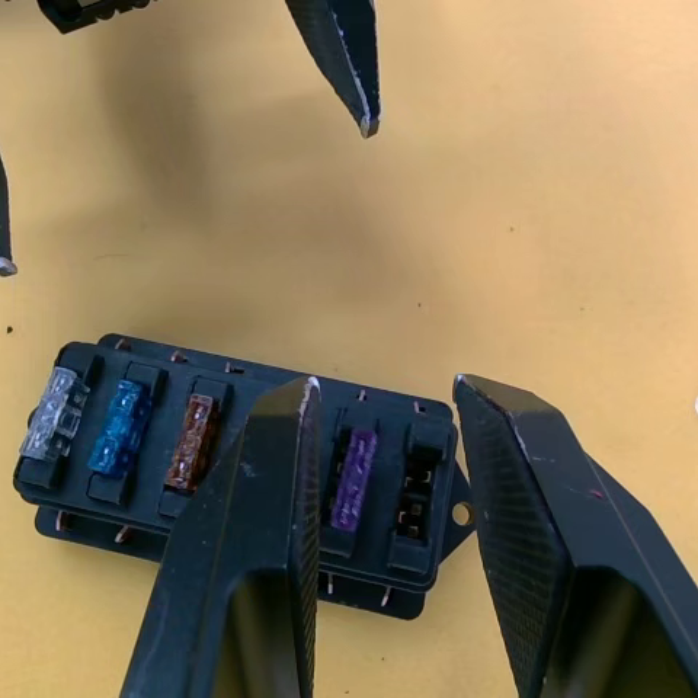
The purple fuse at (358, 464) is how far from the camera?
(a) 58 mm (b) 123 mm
b
